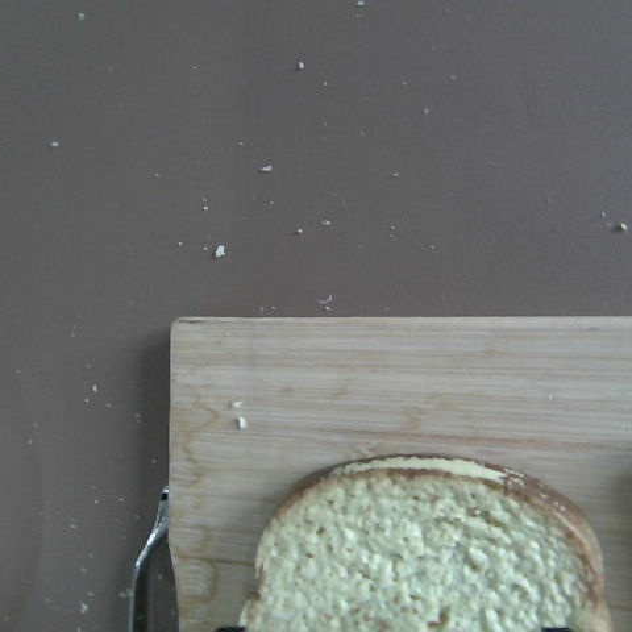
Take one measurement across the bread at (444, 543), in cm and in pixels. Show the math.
Real size ≈ 10.0 cm
Opposite edges: (260, 543), (597, 543)
Apparent size = 597 - 260 = 337 px
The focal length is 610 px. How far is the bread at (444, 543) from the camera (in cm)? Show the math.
Distance from the camera = focal length * real size / apparent size = 610 * 10.0 / 337 = 18.1 cm
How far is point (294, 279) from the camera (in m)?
0.230
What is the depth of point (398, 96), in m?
0.223
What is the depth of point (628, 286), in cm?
20.1
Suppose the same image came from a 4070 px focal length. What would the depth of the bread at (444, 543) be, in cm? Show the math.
Distance from the camera = focal length * real size / apparent size = 4070 * 10.0 / 337 = 120.8 cm
